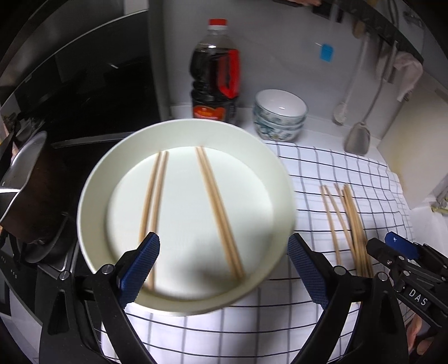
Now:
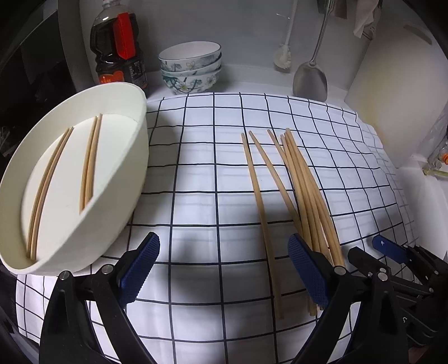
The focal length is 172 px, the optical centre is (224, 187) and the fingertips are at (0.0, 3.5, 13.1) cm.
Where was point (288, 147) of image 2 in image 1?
[347, 198]
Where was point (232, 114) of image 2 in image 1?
[312, 167]
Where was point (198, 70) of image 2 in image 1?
[292, 126]
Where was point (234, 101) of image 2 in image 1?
[312, 155]
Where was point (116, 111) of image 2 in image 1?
[221, 148]
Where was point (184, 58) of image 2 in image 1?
[285, 116]
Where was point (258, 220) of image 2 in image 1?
[333, 249]
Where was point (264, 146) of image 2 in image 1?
[333, 197]
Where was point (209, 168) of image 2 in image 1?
[305, 214]
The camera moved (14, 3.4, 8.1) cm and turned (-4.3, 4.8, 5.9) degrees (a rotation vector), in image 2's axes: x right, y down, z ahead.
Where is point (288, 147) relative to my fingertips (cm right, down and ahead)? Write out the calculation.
In image 1: (347, 198)
Lens distortion: too large to triangulate
Depth: about 23.5 cm
Right of the camera: about 9.4 cm
Down from the camera: about -5.8 cm
From the fingertips = (right, down, depth) - fingertips = (9.4, -5.8, 23.5) - (0.0, 3.5, 13.1) = (9.4, -9.3, 10.4) cm
Is that point where the fingertips would close? no
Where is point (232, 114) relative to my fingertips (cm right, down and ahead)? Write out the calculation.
In image 1: (312, 167)
Lens distortion: too large to triangulate
Depth: about 26.3 cm
Right of the camera: about 1.3 cm
Down from the camera: about -11.9 cm
From the fingertips = (right, down, depth) - fingertips = (1.3, -11.9, 26.3) - (0.0, 3.5, 13.1) = (1.3, -15.4, 13.2) cm
Is that point where the fingertips would close? no
